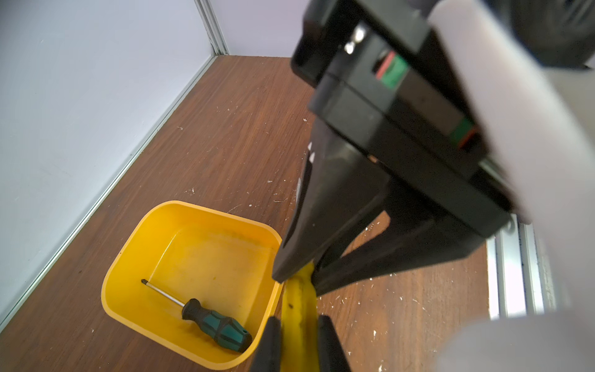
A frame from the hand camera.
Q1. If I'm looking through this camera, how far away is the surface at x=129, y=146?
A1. About 50.1 cm.

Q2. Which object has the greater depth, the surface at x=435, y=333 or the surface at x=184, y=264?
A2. The surface at x=184, y=264.

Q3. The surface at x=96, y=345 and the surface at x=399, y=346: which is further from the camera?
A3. The surface at x=96, y=345.

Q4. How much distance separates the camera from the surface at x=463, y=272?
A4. About 28.9 cm.

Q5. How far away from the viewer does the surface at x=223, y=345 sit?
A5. About 26.2 cm.

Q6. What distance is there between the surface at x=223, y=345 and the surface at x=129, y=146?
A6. About 48.9 cm.

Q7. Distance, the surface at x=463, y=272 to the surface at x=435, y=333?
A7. About 8.8 cm.

